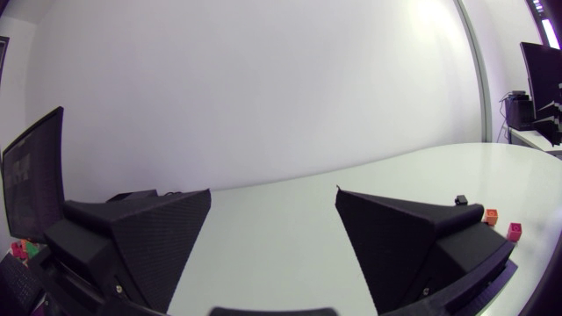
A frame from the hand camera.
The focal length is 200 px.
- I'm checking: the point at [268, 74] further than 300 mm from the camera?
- Yes.
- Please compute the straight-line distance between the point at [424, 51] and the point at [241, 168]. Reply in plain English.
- The segment joining the point at [424, 51] and the point at [241, 168] has a length of 1091 mm.
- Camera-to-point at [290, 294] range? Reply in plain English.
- The depth of the point at [290, 294] is 236 mm.
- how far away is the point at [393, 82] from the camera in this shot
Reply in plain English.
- From where the picture was taken, the point at [393, 82] is about 753 mm away.
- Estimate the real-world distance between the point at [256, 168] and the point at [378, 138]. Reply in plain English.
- The point at [378, 138] lies at a distance from the point at [256, 168] of about 544 mm.
